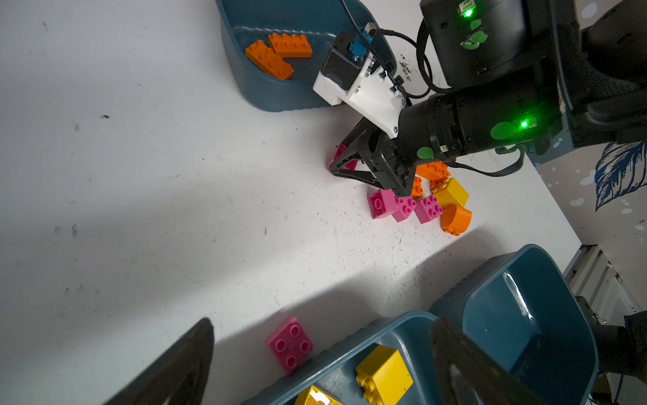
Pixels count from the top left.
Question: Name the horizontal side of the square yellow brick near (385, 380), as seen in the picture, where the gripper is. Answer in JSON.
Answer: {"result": "left"}

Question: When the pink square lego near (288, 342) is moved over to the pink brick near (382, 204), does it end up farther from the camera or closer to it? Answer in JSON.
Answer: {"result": "farther"}

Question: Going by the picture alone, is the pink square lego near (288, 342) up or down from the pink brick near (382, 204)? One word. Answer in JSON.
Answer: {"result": "down"}

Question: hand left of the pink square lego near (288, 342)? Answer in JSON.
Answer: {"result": false}

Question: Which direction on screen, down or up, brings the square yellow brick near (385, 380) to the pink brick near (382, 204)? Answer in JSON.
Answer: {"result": "up"}

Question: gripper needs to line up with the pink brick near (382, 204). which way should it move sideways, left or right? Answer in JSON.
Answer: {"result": "right"}

